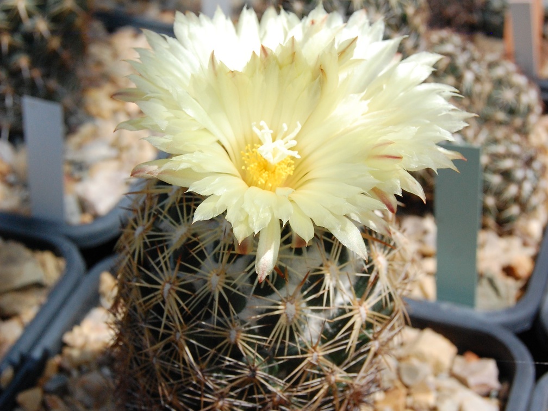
[INFO] straight-line distance the small white stone at (432, 350) to the pale yellow flower at (291, 122): 7.9 cm
[INFO] the flower center at (269, 157) width: 1.2 cm
[INFO] the plant tag stuck in soil at (458, 226) distance from lens: 20.3 cm
